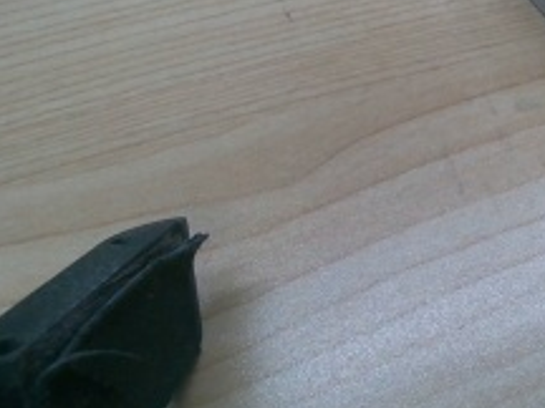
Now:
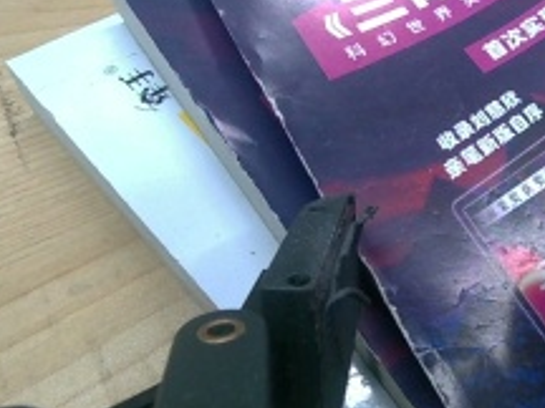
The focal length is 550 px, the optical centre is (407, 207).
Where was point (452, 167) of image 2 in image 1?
out of view
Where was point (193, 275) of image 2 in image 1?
out of view
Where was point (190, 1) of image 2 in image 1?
out of view
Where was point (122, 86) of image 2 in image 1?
out of view
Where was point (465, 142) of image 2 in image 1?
out of view
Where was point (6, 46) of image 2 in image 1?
out of view
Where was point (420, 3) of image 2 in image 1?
out of view
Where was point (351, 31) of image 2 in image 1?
out of view
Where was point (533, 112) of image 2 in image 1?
out of view
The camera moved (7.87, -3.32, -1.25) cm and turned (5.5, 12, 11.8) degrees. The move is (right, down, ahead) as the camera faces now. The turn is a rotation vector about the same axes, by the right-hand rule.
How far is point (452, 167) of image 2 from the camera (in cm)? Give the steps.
Match in image 1: out of view, so can't triangulate
Depth by eye ≈ 11.5 cm
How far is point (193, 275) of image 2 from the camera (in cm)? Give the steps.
Match in image 1: out of view, so can't triangulate
Depth by eye ≈ 11.9 cm
